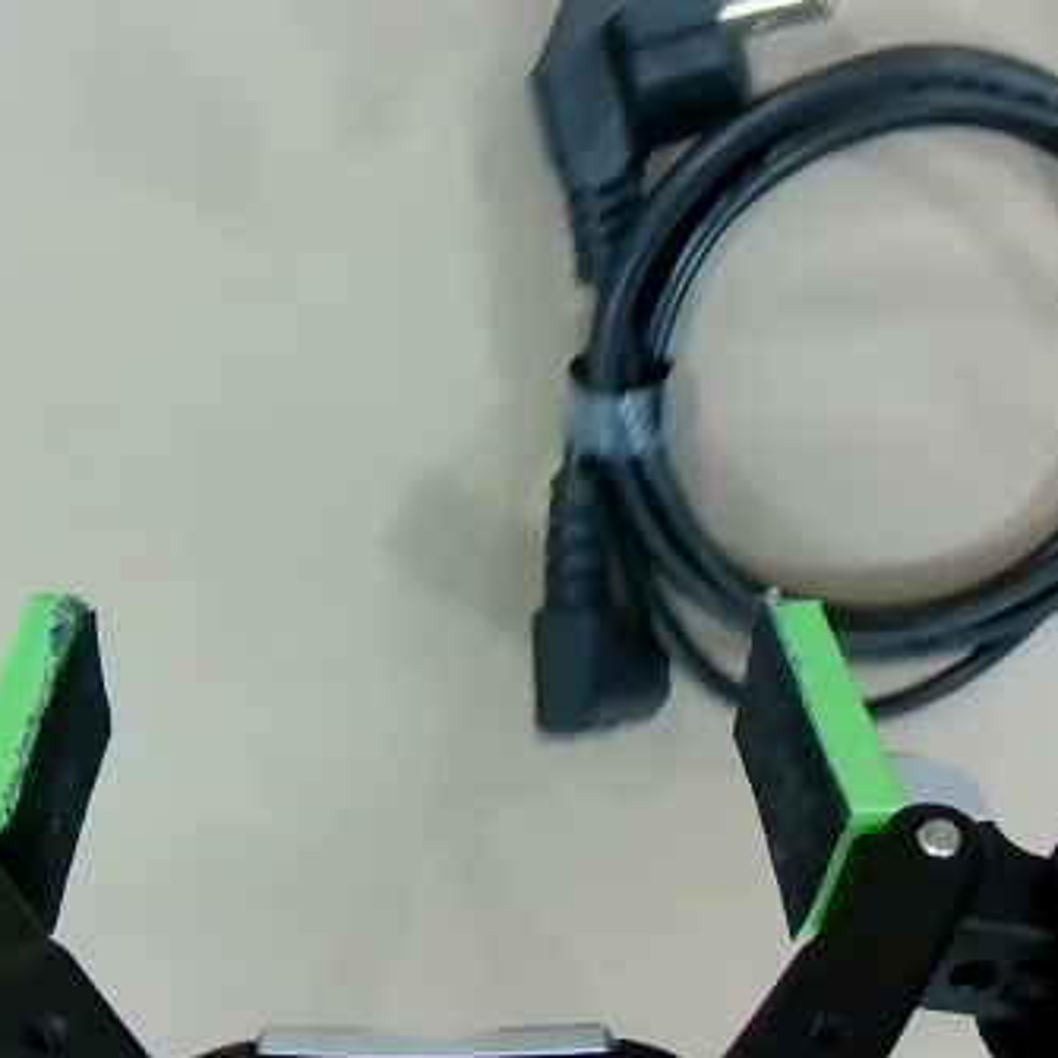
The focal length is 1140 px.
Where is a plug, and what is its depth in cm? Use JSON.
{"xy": [636, 74], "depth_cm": 18.5}
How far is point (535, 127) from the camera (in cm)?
21.4
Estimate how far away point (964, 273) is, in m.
0.220
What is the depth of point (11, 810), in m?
0.102
